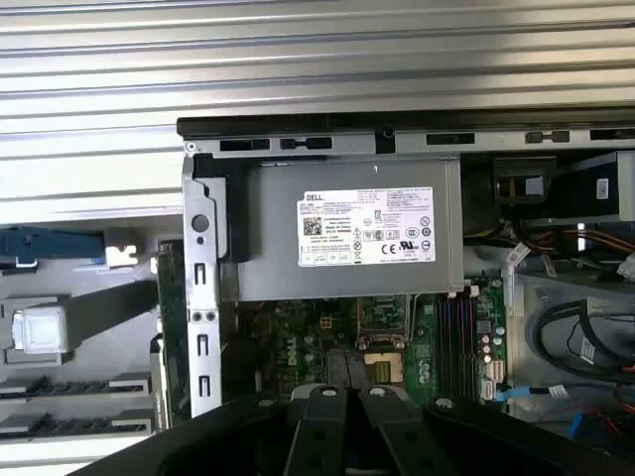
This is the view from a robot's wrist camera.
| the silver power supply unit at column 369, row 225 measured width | 0.078 meters |
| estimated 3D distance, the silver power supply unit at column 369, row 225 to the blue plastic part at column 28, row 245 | 0.218 meters |
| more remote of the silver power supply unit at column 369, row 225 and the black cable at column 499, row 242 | the black cable |
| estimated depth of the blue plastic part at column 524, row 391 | 0.355 meters |
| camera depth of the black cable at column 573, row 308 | 0.371 meters |
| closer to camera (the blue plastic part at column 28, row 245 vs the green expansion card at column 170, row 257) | the blue plastic part |
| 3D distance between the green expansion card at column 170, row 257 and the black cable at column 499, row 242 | 0.292 meters |
